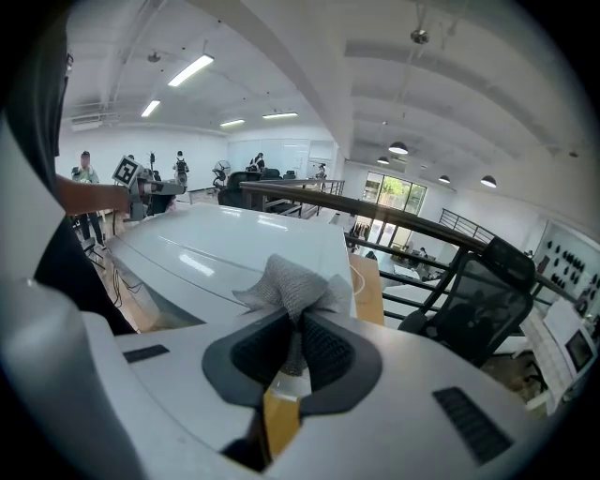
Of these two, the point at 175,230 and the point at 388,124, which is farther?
the point at 388,124

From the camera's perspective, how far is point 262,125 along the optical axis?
4704 mm

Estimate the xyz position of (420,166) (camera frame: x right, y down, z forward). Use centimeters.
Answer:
(485.9, -293.7, 428.8)

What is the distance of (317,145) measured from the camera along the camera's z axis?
15.456ft

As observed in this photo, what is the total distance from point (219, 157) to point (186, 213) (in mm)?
7092

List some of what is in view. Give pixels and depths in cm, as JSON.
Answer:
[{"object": "grey cloth", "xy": [292, 285], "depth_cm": 10.3}]

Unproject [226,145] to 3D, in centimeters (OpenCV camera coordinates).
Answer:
(-337.2, -436.3, 547.6)

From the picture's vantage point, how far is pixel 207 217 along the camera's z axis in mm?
323

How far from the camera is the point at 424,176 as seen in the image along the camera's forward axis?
4.62 meters

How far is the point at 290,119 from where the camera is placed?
13.879 feet

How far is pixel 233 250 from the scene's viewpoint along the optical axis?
0.20m

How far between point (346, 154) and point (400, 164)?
2.50 m

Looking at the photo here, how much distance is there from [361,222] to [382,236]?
1579 mm

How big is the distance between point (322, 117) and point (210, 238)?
2.93 metres

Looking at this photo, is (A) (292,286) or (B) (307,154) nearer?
(A) (292,286)

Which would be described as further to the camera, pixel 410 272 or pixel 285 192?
pixel 410 272

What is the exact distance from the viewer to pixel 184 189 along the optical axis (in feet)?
1.03

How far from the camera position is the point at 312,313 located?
0.313 feet
